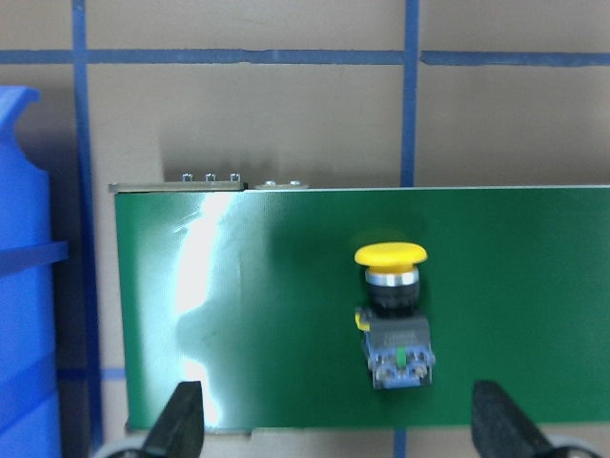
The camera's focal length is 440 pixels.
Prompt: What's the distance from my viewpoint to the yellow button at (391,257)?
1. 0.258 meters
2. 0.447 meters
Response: 1.

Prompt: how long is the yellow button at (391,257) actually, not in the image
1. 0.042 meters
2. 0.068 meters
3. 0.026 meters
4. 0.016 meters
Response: 1.

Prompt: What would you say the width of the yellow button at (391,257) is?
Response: 0.018 meters.

